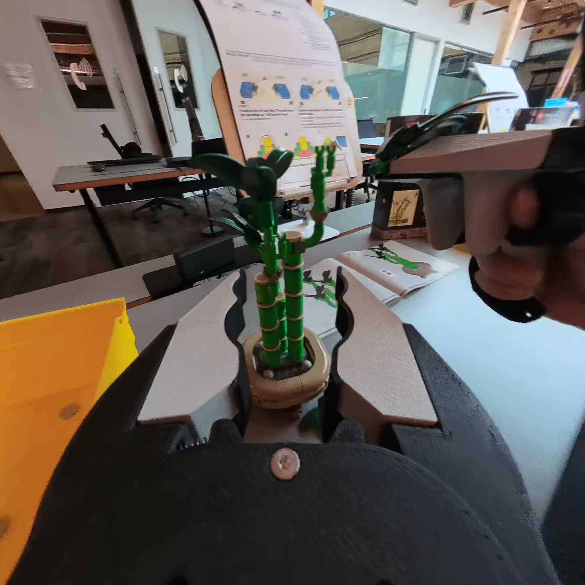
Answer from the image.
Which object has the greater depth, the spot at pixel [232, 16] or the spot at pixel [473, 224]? The spot at pixel [232, 16]
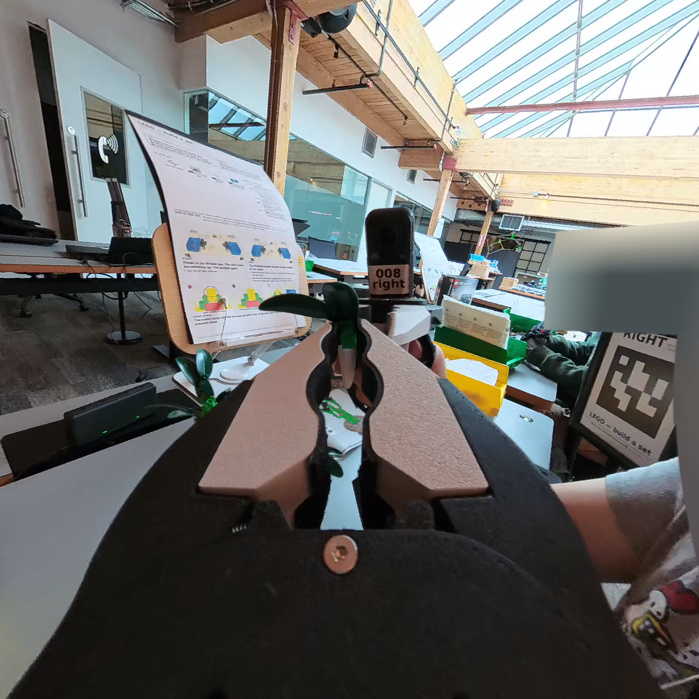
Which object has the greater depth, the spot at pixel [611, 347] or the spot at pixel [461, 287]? The spot at pixel [461, 287]
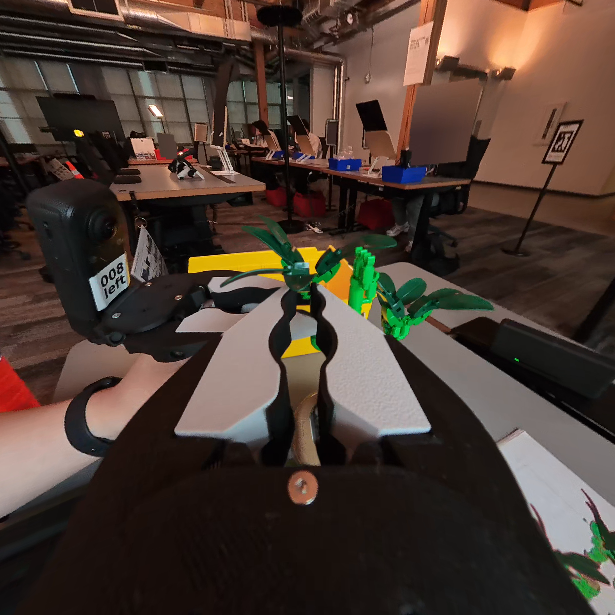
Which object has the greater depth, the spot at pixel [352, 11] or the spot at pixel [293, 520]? The spot at pixel [352, 11]
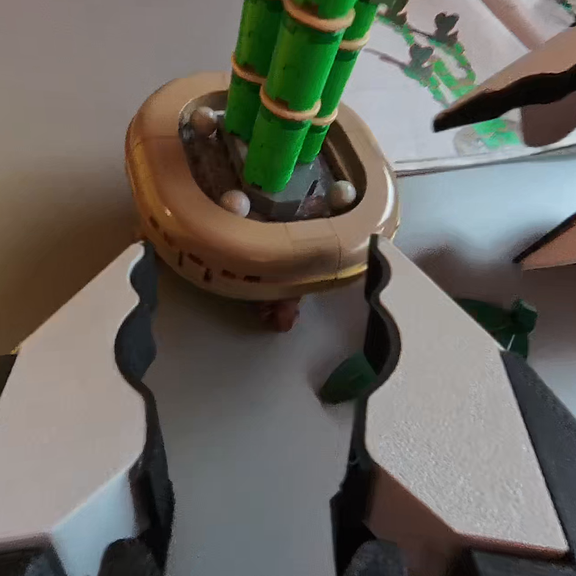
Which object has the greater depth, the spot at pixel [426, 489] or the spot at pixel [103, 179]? The spot at pixel [103, 179]
